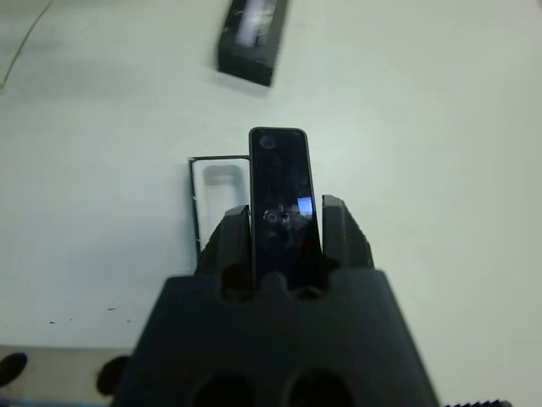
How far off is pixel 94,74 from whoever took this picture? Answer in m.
0.220m

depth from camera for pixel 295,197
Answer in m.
0.100m

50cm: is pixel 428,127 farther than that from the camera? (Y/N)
N

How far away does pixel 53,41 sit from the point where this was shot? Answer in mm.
220mm

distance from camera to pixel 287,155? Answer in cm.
10.7cm

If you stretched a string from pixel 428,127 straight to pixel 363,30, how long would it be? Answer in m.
0.141m

